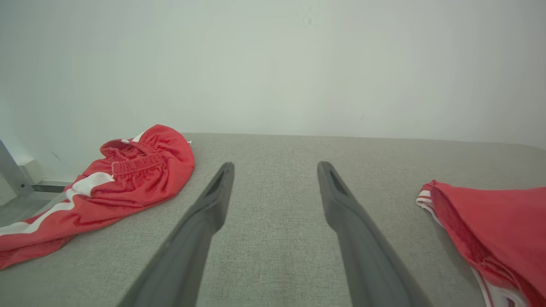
Input: how far away is the spot at (x=53, y=270) from the camera in this shot
[1] 20.1 cm
[2] 9.8 cm
Output: 1
Input: For this image, determine the depth of the spot at (x=45, y=184).
[1] 158.2 cm
[2] 108.7 cm
[3] 74.7 cm
[4] 230.2 cm
Output: 3
Input: Is distance camera to the spot at (x=299, y=215) smaller than 20 cm?
[1] Yes
[2] No
Output: 2
Input: The spot at (x=204, y=108) is how far from the camera?
[1] 32.2 cm
[2] 62.8 cm
Output: 2
Input: Tell me how far into the scene the spot at (x=309, y=282) sits, measured from the camera.
[1] 19.3 cm
[2] 9.4 cm
Output: 1
Input: What's the z-distance of the spot at (x=328, y=291) from the camera?
[1] 40.0 cm
[2] 18.7 cm
Output: 2
